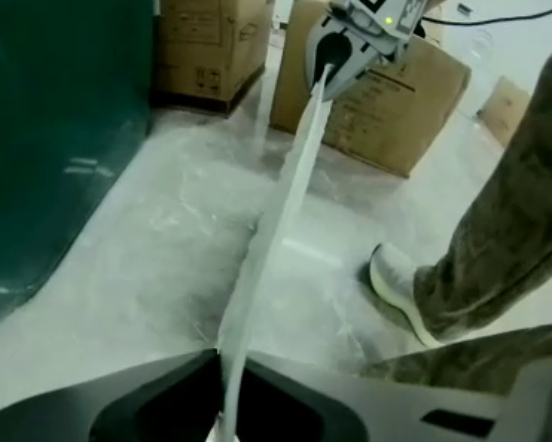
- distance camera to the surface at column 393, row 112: 70.5 cm
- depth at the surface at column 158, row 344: 34.0 cm
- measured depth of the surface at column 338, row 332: 45.8 cm
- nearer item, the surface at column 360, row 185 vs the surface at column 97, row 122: the surface at column 97, row 122
